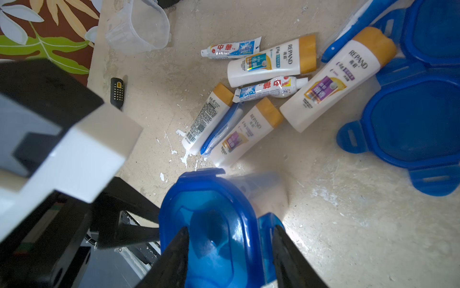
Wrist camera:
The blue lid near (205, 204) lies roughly two centimetres from the fingertips.
